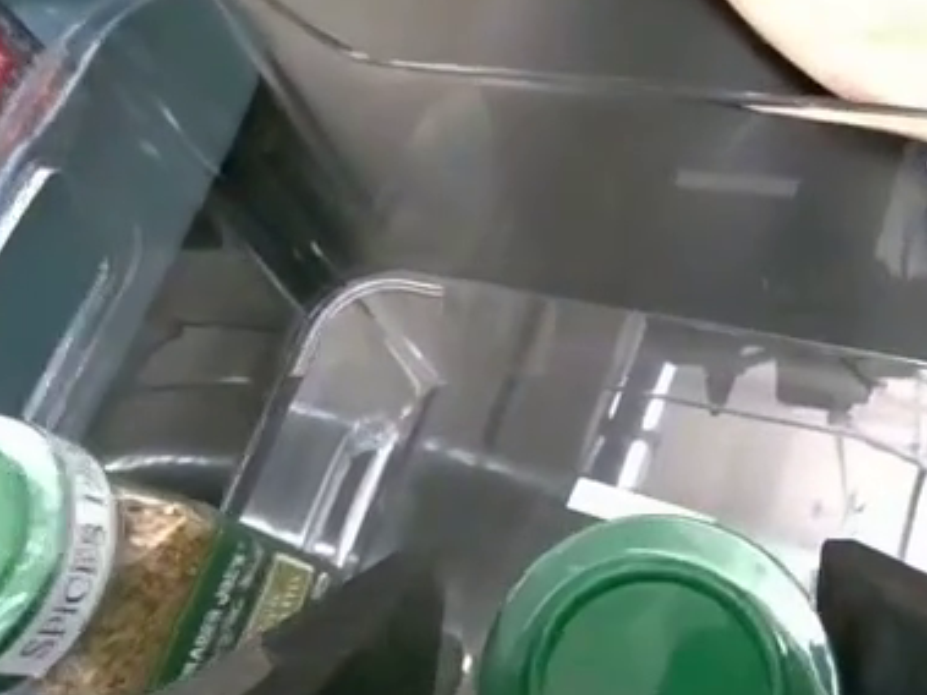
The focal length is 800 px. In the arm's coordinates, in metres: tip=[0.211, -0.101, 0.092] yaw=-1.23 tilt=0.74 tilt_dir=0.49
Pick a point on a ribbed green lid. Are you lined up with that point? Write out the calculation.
Ribbed green lid: at (659, 686)
Going straight down, the gripper lands at: (635, 571)
Gap right in the image ≈ 0.003 m
Gap up in the image ≈ -0.016 m
Image right, in the arm's axes = (cos(yaw), sin(yaw)) = (cos(-1.23), sin(-1.23)) = (0.334, -0.942)
Image up, in the arm's axes = (-sin(yaw), cos(yaw)) = (0.942, 0.334)
Move = gap right × image right + gap up × image up = 0.003 × (0.334, -0.942) + (-0.016) × (0.942, 0.334) = (-0.014, -0.008) m
Target = tip + move = (0.211, -0.101) + (-0.014, -0.008) = (0.197, -0.109) m
Distance to move = √((-0.014)² + (-0.008)²) = 0.016 m
Lined up (within 0.02 m)? 0.016 < 0.02, so yes
